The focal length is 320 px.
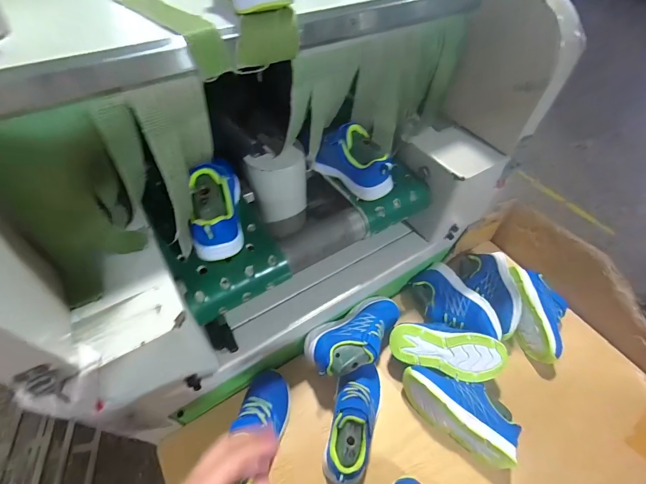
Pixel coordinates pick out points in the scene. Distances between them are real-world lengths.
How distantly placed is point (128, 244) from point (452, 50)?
53.6cm

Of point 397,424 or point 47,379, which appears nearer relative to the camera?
point 47,379

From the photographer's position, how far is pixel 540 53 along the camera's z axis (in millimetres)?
424

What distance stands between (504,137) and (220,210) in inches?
17.70

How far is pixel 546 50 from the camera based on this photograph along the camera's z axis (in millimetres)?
416

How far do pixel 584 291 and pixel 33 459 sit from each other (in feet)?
5.16

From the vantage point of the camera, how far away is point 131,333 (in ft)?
1.09

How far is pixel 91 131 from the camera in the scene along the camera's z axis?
11.75 inches

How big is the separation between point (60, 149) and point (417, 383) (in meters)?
0.56

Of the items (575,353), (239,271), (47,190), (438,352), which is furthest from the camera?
(575,353)

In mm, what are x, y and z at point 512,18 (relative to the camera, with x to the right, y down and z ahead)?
(254, -300, 433)

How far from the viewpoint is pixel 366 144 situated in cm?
49.2

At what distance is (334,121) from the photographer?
0.56 metres

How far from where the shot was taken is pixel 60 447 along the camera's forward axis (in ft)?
3.36

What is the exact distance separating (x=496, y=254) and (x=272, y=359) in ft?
1.66

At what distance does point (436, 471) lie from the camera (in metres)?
0.51

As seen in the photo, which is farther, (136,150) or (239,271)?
(239,271)

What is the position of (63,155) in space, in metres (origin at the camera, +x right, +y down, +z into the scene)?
(-0.239, -0.079, 0.298)

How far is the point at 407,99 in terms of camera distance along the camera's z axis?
0.52 meters

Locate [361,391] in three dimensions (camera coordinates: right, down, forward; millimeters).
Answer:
(62, 240, 520)

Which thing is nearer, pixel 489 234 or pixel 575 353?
pixel 575 353

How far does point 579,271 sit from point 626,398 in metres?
0.23

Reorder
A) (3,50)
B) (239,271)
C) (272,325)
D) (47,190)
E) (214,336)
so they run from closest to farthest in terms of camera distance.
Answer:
(3,50)
(47,190)
(239,271)
(214,336)
(272,325)
